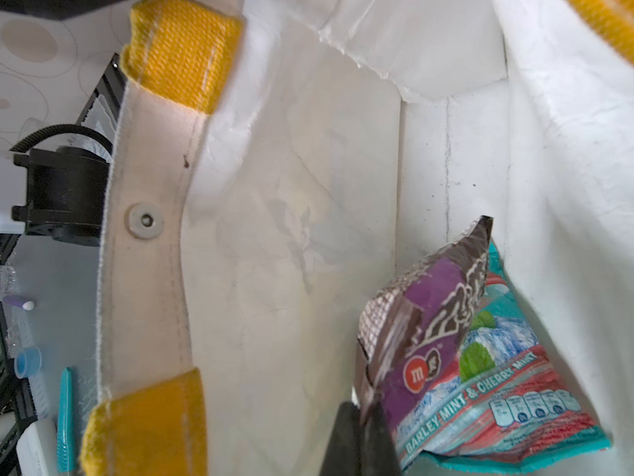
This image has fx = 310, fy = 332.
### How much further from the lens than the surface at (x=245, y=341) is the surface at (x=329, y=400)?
Estimated 0.04 m.

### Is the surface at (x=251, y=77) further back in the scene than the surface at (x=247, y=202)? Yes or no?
no

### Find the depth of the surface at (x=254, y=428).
Roughly 0.15 m from the viewpoint.

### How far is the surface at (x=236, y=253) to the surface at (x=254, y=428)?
Approximately 0.08 m.

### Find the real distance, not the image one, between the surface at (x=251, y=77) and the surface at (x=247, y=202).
I'd say 0.06 m.

